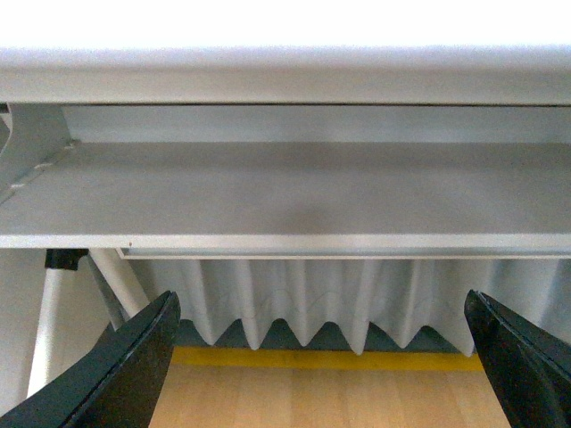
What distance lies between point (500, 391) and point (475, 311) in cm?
1.9

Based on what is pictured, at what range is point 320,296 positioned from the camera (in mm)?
818

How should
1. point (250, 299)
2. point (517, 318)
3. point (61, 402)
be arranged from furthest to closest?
point (250, 299) → point (517, 318) → point (61, 402)

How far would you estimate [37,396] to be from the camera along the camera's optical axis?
2.49 inches

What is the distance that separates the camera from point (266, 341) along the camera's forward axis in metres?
0.824

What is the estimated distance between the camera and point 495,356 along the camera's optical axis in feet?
0.282

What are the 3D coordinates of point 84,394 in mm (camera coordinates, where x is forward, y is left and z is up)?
(63, 36, -31)

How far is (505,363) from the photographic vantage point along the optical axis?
8.3cm

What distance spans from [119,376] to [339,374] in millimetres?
791

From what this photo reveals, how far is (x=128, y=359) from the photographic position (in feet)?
0.240

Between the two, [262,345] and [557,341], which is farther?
[262,345]

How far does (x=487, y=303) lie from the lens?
0.295ft

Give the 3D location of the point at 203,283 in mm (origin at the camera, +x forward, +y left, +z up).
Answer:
(817, 187, -147)

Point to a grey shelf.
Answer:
(285, 193)

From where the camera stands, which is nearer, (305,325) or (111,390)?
(111,390)

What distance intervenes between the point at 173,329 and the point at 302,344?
2.517ft

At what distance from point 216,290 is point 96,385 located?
0.814m

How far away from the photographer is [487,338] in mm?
89
